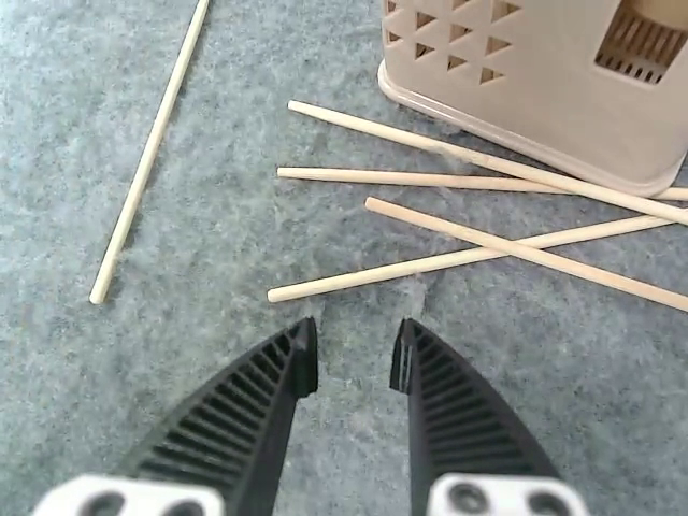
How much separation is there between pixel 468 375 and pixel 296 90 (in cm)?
19.2

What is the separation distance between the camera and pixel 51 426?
0.198 metres

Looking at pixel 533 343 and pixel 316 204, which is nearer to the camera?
pixel 533 343

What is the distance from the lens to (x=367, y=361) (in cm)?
19.7

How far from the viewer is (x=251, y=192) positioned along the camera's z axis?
0.232 m

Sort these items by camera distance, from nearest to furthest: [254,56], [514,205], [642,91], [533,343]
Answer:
[642,91]
[533,343]
[514,205]
[254,56]

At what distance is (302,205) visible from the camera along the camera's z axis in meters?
0.227

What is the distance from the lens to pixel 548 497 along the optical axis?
7.4cm

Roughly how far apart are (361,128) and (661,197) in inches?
5.43

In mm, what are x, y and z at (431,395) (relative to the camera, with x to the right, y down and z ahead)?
(16, 29, 104)

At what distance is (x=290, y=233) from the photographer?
0.222m

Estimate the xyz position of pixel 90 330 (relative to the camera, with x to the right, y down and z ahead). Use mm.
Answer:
(-115, 31, 212)

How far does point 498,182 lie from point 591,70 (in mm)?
61

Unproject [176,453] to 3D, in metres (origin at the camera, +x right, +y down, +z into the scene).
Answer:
(-0.031, 0.034, 0.085)

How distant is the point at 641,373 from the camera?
0.187 meters

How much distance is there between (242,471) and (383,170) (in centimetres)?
17.1

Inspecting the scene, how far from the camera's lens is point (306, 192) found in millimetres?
229

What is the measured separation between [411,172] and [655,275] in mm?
112

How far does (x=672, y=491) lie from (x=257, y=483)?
163mm

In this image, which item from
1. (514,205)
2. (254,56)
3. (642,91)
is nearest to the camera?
(642,91)

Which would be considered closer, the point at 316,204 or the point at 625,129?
the point at 625,129

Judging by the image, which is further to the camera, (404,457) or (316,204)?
(316,204)

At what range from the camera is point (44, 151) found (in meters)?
0.251
